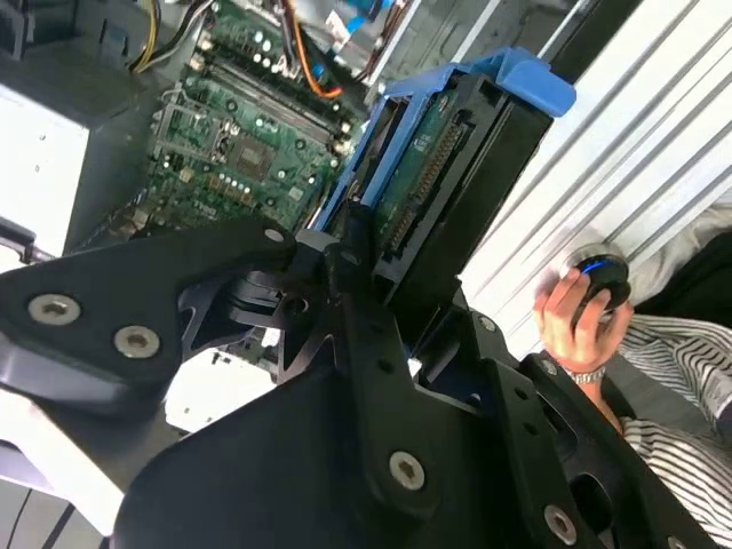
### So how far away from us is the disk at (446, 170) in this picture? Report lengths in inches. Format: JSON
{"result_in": 4.5}

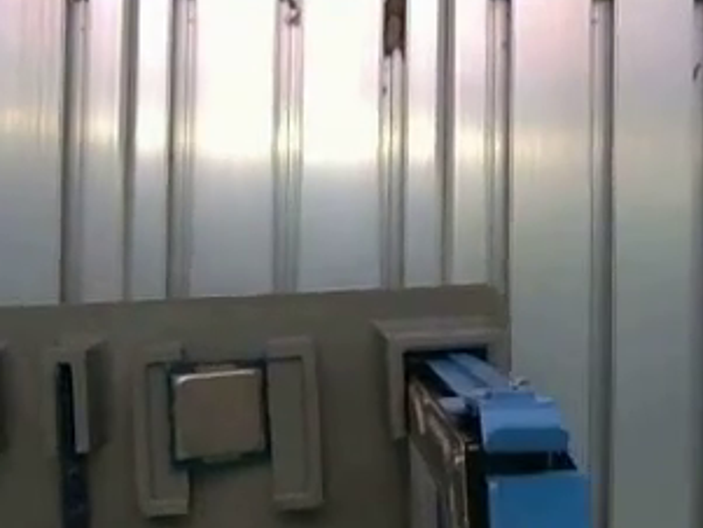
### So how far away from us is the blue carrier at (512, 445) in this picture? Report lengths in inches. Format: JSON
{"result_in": 7.4}

